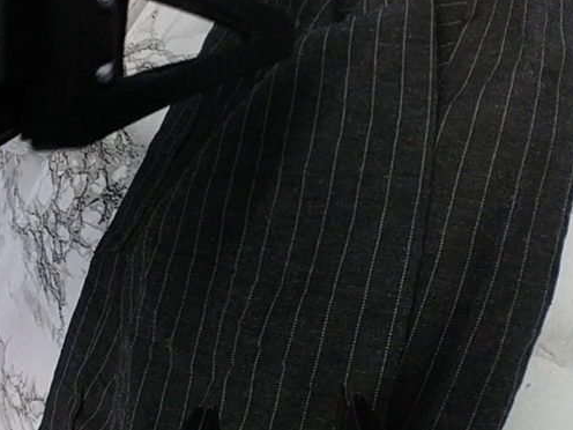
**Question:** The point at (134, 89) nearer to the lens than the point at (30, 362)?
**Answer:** yes

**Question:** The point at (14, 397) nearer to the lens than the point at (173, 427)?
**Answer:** no

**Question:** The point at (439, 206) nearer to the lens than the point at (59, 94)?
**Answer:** no

